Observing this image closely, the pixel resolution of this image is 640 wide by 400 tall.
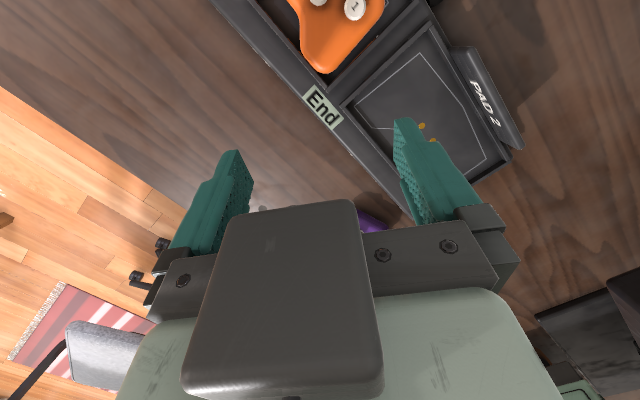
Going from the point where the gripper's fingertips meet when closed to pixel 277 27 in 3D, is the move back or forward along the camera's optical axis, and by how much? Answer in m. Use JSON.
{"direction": "forward", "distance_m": 0.029}

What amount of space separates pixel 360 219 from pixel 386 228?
0.130 feet

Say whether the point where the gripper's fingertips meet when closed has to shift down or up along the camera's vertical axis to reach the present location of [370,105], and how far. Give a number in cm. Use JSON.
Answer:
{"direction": "up", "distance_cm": 5.6}

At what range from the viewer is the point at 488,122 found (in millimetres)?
219

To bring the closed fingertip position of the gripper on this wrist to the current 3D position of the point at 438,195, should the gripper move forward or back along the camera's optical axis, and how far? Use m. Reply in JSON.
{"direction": "back", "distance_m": 0.062}

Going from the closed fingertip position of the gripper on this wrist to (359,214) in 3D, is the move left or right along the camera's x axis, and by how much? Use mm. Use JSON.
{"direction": "right", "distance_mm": 48}

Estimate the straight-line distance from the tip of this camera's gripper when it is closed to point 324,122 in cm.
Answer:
8.6

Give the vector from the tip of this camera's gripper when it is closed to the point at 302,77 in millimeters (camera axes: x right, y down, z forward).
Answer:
(-13, -76, 54)

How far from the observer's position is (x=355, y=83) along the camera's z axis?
8.32 inches

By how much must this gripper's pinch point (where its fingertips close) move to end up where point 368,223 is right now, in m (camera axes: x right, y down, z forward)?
(0.058, 0.057, 0.129)

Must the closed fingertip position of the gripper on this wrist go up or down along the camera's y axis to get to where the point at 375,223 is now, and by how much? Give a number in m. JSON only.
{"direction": "down", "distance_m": 0.058}

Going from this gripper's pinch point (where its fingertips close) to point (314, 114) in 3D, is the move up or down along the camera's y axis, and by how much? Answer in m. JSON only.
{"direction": "up", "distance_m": 0.050}

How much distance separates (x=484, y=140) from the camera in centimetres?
23.6

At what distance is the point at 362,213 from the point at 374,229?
23mm

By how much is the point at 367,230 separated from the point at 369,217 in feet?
0.06

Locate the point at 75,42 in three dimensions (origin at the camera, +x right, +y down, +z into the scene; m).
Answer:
(-0.213, -0.137, 0.212)

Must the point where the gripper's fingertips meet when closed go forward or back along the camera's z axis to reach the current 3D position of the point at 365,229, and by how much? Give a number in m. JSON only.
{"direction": "forward", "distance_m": 0.131}

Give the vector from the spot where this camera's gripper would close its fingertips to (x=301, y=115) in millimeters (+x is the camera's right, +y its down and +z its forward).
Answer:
(-17, -54, 87)

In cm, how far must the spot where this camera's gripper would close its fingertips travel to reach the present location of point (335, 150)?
10.9

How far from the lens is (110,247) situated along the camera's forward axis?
119.7 cm
